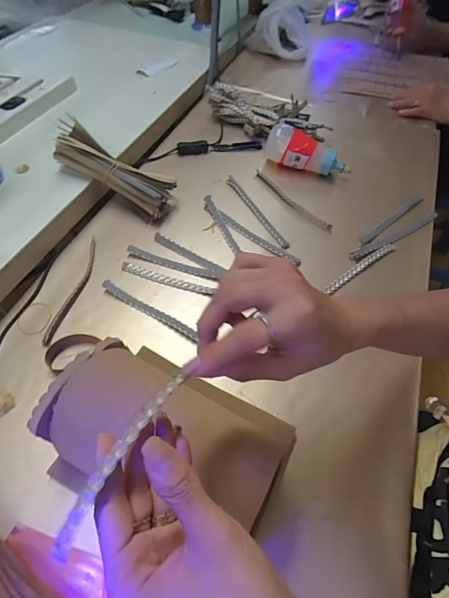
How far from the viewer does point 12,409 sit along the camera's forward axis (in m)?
0.407

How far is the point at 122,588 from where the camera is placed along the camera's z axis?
0.169 metres

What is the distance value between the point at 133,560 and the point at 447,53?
4.399 ft

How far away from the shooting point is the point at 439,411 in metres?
0.461

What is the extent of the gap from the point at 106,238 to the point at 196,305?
188mm

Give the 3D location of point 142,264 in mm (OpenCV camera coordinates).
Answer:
(-121, -51, 533)

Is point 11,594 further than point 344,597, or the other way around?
point 344,597

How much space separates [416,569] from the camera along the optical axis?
34.8 centimetres

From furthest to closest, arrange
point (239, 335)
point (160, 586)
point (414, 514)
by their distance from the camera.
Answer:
1. point (414, 514)
2. point (239, 335)
3. point (160, 586)

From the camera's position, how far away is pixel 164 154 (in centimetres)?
69.4

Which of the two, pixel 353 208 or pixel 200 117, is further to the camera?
pixel 200 117

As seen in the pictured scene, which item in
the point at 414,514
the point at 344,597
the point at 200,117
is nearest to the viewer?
the point at 344,597

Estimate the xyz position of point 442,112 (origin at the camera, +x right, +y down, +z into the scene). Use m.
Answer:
(0.486, -0.417, 0.803)

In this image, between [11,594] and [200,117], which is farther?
[200,117]

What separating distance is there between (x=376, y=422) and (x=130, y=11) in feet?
4.188

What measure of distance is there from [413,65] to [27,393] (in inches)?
45.55

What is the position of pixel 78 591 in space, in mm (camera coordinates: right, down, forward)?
(-127, 256, 314)

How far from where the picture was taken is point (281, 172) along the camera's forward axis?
2.190ft

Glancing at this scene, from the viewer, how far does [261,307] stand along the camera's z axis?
0.753 ft

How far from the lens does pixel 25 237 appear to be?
538 mm

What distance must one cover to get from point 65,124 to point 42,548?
564 millimetres

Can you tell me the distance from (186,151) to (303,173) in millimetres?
228

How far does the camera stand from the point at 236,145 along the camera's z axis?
2.350ft
